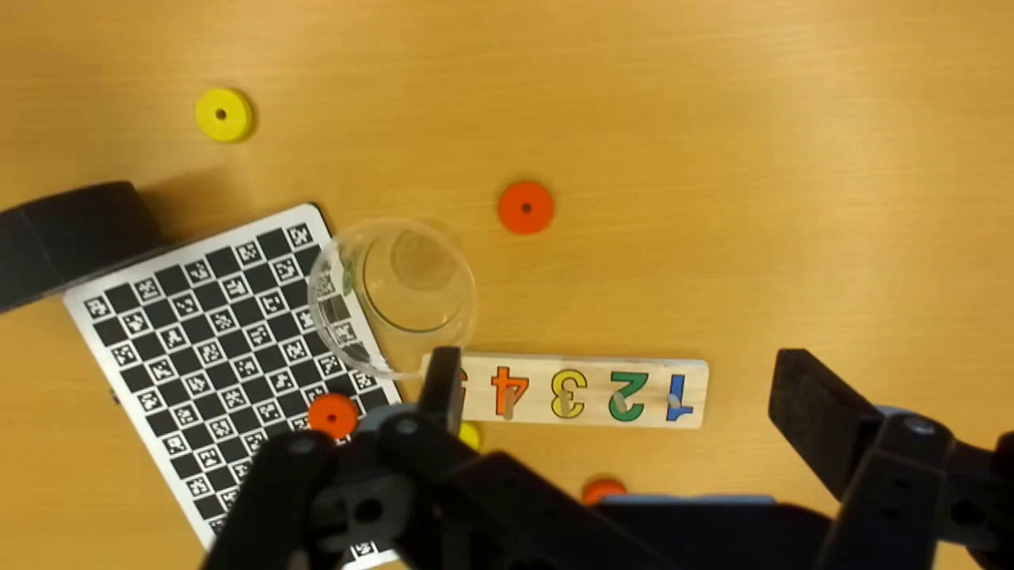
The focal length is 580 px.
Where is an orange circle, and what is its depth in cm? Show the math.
Position in the image: (526, 200)
Opposite edges: (498, 207), (553, 207)
Span in the image = 553 - 498 = 55 px
Actual span: about 3.8 cm
Depth = focal length * actual span / span in the image = 580 * 3.8 / 55 = 40.1 cm
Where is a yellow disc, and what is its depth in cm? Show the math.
Position in the image: (223, 112)
Opposite edges: (196, 115), (252, 115)
Span in the image = 252 - 196 = 56 px
Actual span: about 3.8 cm
Depth = focal length * actual span / span in the image = 580 * 3.8 / 56 = 39.4 cm
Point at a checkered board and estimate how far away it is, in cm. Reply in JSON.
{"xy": [219, 365], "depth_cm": 44.1}
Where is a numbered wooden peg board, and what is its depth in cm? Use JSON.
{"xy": [565, 389], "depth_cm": 44.2}
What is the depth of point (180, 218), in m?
0.426
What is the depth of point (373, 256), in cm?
43.0
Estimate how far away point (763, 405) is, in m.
0.455
